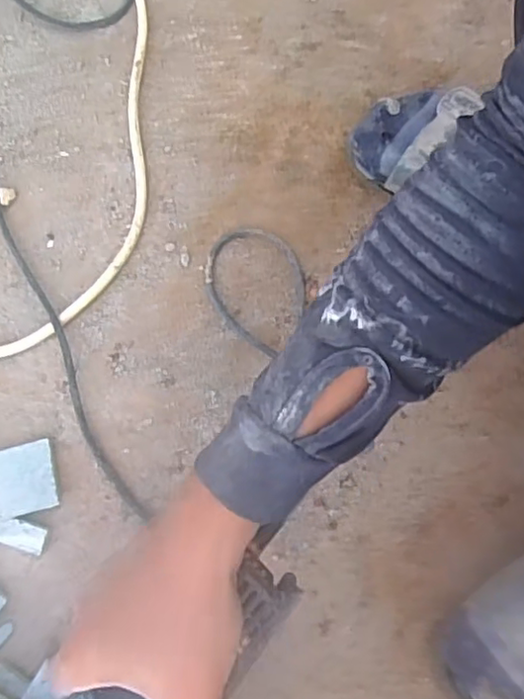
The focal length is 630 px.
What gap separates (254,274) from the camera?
532mm

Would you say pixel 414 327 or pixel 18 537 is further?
pixel 18 537

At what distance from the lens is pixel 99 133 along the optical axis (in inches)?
21.53

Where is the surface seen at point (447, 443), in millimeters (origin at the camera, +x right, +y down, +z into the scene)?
(144, 72, 521)

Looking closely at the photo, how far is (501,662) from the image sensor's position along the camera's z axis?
457mm

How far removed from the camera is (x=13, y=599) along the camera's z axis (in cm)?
47.8

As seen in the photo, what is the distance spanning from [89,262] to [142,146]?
0.374 ft

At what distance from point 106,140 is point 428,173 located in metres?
0.360

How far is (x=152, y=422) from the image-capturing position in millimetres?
506

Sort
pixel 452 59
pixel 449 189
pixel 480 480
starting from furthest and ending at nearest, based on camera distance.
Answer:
pixel 452 59, pixel 480 480, pixel 449 189

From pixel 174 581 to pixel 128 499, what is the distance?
0.740ft

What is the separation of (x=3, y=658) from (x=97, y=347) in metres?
0.239

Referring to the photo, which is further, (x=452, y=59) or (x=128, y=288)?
(x=452, y=59)

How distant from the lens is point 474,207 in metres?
0.262

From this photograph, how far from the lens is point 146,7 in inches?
22.31

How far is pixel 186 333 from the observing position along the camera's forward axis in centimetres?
52.1

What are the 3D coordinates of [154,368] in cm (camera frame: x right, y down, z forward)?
(-8.9, 1.4, 51.2)

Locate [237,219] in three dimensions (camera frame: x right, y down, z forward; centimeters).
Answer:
(-2.2, -11.2, 53.7)

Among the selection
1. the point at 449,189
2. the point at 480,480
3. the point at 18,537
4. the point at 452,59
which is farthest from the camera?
the point at 452,59

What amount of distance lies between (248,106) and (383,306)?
13.94 inches

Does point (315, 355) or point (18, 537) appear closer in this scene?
point (315, 355)

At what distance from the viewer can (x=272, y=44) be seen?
571mm

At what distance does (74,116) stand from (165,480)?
33.1cm
